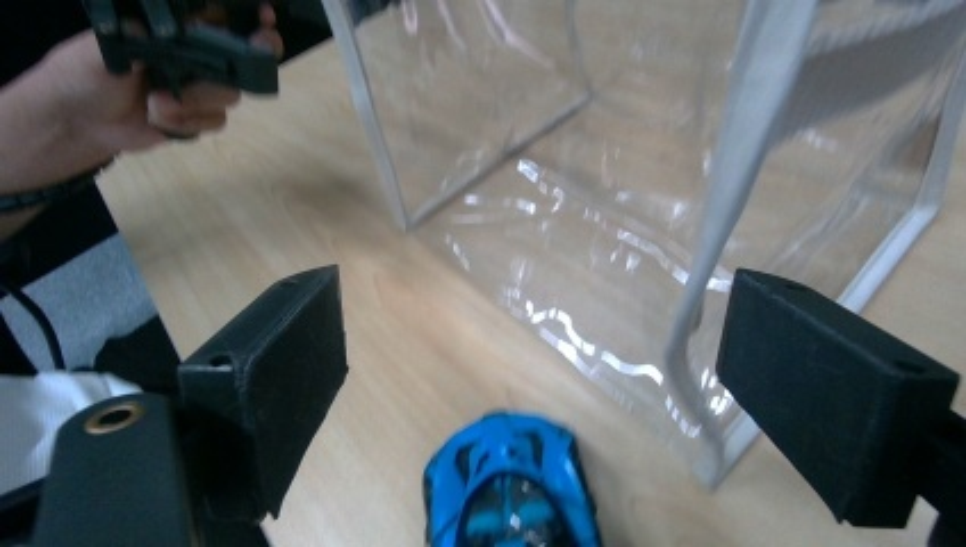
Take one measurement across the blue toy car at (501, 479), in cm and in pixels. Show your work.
Physical size ≈ 6.4 cm
Endpoints: (424, 479), (584, 479)
Apparent size = 584 - 424 = 160 px
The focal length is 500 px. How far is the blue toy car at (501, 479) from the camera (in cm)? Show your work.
Depth = focal length × physical size / apparent size = 500 × 6.4 / 160 = 20.0 cm
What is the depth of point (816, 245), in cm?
27.1
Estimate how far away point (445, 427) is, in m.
0.246
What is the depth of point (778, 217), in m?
0.291
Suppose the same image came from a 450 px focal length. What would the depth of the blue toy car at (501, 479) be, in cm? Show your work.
Depth = focal length × physical size / apparent size = 450 × 6.4 / 160 = 18.0 cm
